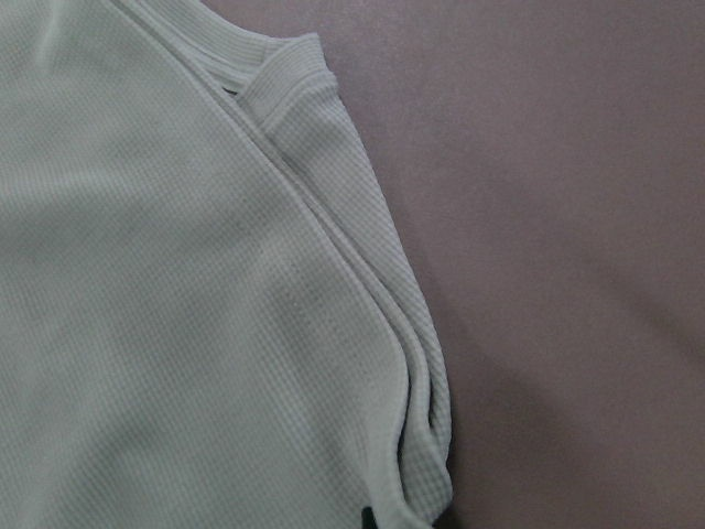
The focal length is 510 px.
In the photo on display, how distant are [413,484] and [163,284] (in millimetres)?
107

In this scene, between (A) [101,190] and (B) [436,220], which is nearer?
(B) [436,220]

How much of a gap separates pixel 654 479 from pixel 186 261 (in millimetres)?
160

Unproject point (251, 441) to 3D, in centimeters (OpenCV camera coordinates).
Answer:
(-3.3, 5.7, 16.3)

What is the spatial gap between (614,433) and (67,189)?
0.204 meters

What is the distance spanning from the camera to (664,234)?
15.4 centimetres

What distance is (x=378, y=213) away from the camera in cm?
17.1

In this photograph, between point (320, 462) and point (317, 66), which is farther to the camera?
point (317, 66)

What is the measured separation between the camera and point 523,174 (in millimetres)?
167

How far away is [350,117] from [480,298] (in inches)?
3.10

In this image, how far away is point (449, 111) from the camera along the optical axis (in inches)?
6.94

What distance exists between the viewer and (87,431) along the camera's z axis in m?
0.174

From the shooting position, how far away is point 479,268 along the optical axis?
0.536ft

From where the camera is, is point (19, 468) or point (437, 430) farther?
point (19, 468)

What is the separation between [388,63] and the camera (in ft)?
0.606

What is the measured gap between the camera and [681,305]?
14.7 centimetres

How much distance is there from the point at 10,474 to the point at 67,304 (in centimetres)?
6.1

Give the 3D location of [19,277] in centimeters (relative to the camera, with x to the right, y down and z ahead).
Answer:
(-12.7, 0.5, 19.2)

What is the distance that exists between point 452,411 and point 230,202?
0.102 meters

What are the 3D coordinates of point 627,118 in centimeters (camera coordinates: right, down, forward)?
(8.8, -4.7, 16.4)

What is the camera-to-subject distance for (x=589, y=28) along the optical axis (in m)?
0.173
